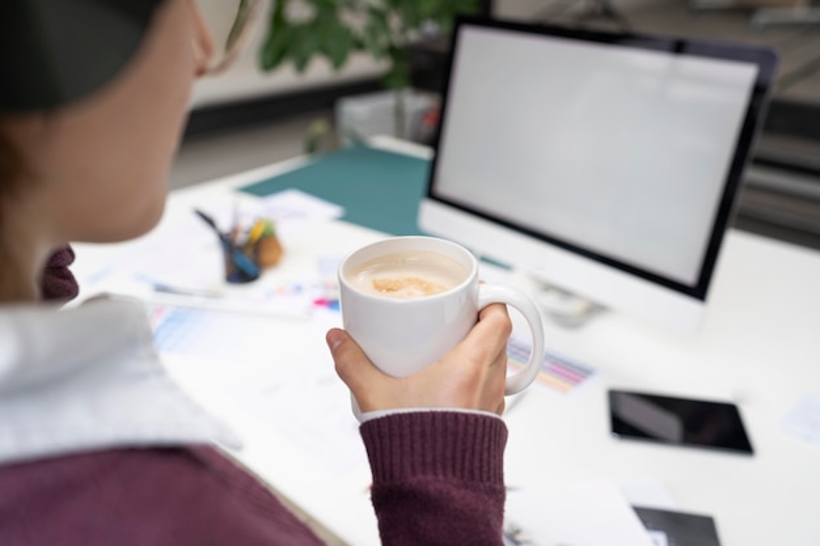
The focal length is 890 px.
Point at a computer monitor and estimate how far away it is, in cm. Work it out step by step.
Pixel: (595, 157)
Endpoints: (440, 131), (739, 183)
Size in the image = sqrt((739 - 440)^2 + (183 - 131)^2) = 303 px
Actual size ≈ 48.9 cm
Depth = focal length * actual size / size in the image = 890 * 48.9 / 303 = 143.6 cm
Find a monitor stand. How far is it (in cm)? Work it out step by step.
Pixel: (563, 304)
Endpoints: (528, 275), (591, 317)
Size in the image = sqrt((591 - 528)^2 + (317 - 275)^2) = 76 px
Actual size ≈ 13.2 cm
Depth = focal length * actual size / size in the image = 890 * 13.2 / 76 = 154.6 cm
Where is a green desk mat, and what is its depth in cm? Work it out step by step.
Pixel: (360, 186)
Endpoints: (242, 187), (422, 194)
Size in the image = sqrt((422 - 242)^2 + (194 - 187)^2) = 180 px
Actual size ≈ 45.2 cm
Depth = focal length * actual size / size in the image = 890 * 45.2 / 180 = 223.5 cm
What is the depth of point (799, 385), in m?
1.39
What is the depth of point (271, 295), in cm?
163.6
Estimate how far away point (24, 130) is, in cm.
75.5
